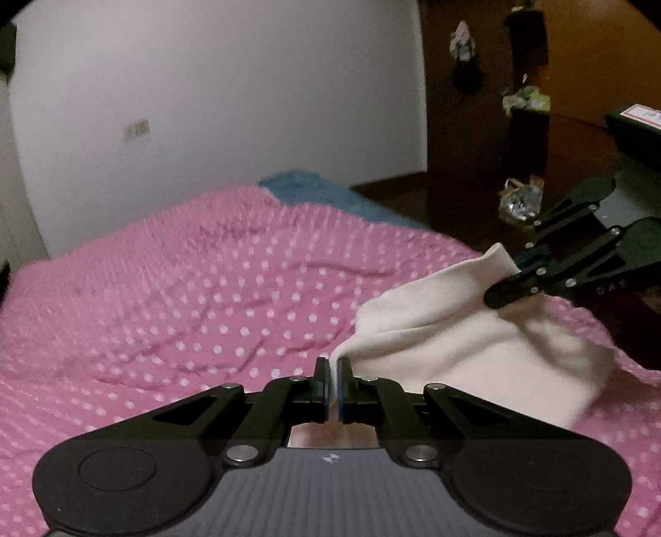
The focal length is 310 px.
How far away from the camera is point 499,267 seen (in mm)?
189

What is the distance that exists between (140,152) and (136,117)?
240mm

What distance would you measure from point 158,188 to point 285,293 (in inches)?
73.80

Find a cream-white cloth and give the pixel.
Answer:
(467, 351)

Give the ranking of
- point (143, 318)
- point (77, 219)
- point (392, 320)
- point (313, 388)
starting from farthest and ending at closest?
point (77, 219) > point (143, 318) > point (392, 320) > point (313, 388)

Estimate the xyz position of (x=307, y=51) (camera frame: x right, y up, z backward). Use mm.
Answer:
(-181, 1735, -1733)

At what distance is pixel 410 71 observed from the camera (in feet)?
7.181

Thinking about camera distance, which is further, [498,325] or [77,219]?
[77,219]

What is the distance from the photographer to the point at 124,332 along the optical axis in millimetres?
329

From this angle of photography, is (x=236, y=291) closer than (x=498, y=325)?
No

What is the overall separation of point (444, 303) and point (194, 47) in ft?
7.152

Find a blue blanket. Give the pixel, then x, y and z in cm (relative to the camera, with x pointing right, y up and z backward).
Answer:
[314,194], at (-5.7, 30.9, -96.7)

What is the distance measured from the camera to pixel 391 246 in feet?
1.561

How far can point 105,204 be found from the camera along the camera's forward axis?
5.104 ft

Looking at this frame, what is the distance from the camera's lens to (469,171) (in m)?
2.288

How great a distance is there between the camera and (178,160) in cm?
171.3

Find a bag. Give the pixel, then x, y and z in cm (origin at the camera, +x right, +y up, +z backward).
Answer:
(519, 200), at (122.1, 58.0, -167.6)

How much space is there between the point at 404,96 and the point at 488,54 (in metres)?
0.899

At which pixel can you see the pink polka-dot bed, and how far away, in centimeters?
[174,298], 36.4 centimeters

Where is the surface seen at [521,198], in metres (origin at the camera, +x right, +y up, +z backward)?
(1.249, 0.602, -1.680)

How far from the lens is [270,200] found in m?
0.925
